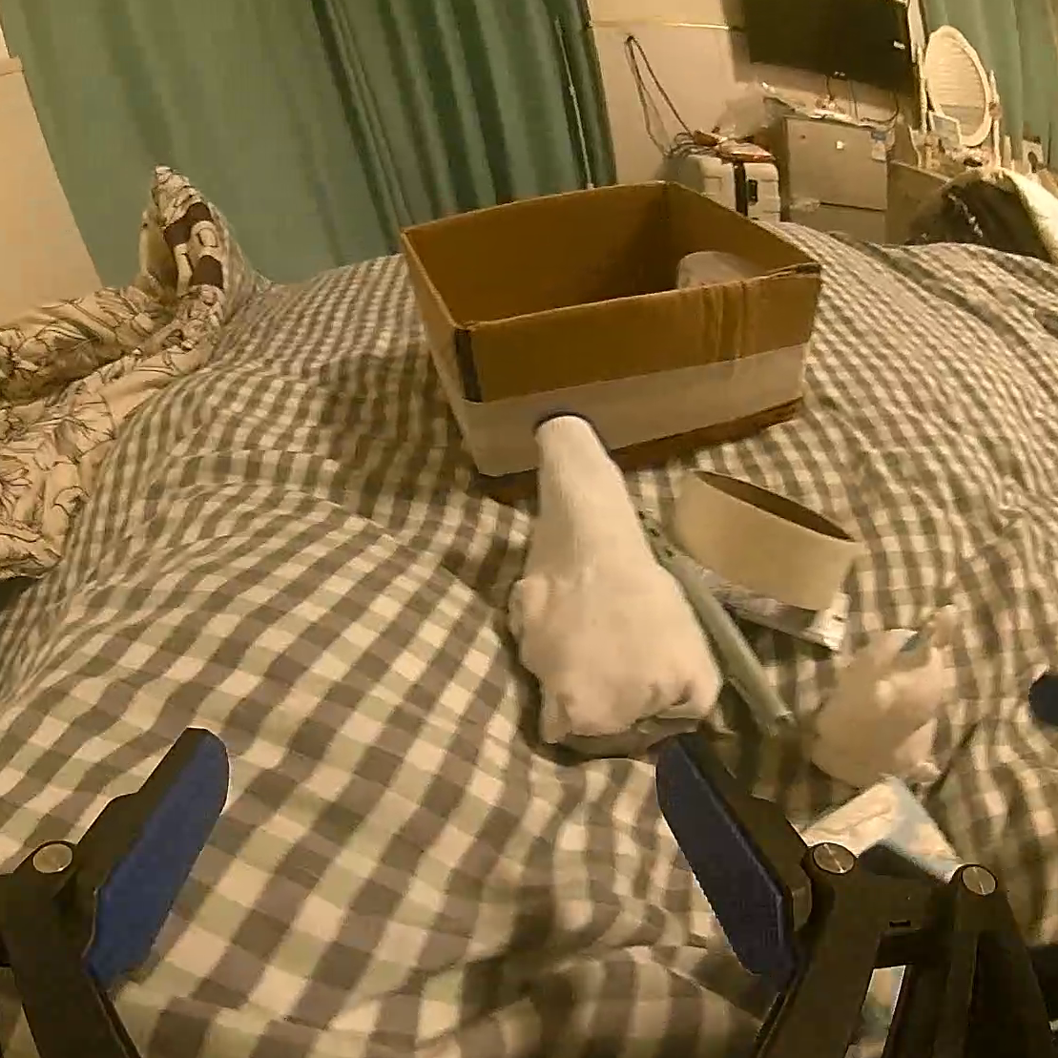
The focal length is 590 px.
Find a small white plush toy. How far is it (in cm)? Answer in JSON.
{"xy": [874, 726], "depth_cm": 14.9}
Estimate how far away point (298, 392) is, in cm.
41.5
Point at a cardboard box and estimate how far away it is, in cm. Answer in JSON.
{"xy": [583, 326], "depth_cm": 24.8}
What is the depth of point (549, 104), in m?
1.622
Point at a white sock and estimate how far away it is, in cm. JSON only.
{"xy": [609, 636], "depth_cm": 19.2}
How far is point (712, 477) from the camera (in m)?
0.251
